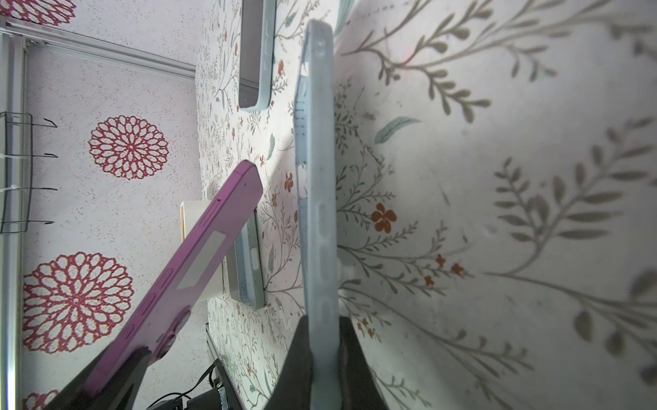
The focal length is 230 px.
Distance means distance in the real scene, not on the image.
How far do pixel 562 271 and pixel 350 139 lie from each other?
0.098 meters

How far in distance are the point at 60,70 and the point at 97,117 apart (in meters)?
0.125

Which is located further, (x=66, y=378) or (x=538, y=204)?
(x=66, y=378)

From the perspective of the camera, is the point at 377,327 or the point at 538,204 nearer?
the point at 538,204

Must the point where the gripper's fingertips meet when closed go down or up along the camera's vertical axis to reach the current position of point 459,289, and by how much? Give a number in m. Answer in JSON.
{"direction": "up", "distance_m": 0.020}

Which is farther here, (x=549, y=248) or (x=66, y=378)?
(x=66, y=378)

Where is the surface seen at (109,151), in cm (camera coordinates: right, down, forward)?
(-58.6, -12.3, 62.0)

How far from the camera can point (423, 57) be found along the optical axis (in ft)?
0.304

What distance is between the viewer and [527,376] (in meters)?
0.069

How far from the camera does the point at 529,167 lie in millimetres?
67

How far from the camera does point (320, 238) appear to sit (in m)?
0.075

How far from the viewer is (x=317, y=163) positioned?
0.079 metres

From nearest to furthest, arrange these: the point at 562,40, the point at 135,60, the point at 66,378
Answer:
the point at 562,40 → the point at 66,378 → the point at 135,60

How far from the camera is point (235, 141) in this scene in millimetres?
337

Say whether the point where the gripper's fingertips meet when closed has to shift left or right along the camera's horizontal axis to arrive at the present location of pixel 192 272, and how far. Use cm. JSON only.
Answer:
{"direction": "left", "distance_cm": 9.0}

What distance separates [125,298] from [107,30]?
2.124 ft

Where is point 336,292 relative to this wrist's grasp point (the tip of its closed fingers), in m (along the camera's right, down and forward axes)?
(0.003, -0.023, -0.021)

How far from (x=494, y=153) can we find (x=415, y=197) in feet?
0.104

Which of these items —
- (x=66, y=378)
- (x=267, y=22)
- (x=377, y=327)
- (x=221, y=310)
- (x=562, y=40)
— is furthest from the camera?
(x=66, y=378)

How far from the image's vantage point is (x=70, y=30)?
57.5 centimetres

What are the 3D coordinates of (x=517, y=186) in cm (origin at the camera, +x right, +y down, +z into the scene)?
(5.8, -0.4, 7.0)

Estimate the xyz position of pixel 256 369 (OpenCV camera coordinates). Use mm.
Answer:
(-89, 201, 292)

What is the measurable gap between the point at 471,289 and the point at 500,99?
0.060 metres

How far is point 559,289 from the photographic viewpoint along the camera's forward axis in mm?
63

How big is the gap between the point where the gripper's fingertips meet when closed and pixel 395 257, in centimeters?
4.3

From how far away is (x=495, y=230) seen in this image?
0.075m

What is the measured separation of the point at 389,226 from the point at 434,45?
2.83 inches
